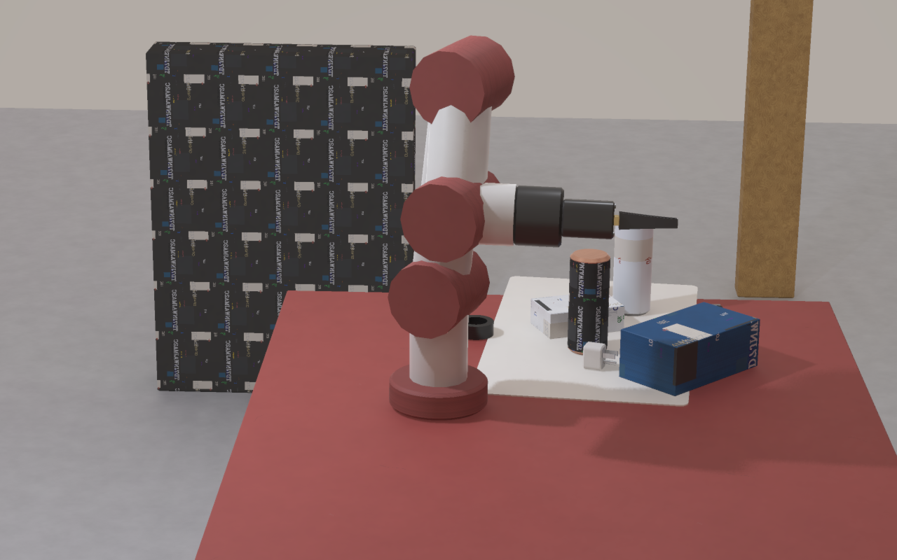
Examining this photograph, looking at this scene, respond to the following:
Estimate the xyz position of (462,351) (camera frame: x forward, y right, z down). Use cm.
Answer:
(253.9, 1.7, 8.8)

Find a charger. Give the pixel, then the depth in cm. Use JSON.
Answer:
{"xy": [597, 355], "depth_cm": 268.8}

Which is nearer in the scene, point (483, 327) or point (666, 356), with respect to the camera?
point (666, 356)

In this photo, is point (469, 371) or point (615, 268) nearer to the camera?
point (469, 371)

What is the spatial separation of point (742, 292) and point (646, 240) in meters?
2.59

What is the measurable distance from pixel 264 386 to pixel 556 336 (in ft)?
1.38

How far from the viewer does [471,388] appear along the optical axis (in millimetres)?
2533

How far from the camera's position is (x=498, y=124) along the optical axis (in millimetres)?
7199

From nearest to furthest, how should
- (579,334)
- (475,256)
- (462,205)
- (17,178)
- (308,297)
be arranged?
(462,205), (475,256), (579,334), (308,297), (17,178)

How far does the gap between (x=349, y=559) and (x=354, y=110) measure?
8.016 ft

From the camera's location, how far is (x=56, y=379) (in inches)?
188.76

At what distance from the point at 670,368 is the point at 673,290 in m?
0.43

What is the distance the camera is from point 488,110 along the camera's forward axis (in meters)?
2.42

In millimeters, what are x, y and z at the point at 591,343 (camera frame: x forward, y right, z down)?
(2702, 186, 82)

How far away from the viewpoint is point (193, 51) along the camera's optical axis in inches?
176.93

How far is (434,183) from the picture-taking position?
7.752ft

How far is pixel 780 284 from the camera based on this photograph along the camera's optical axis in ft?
17.72

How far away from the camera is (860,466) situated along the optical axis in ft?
7.91
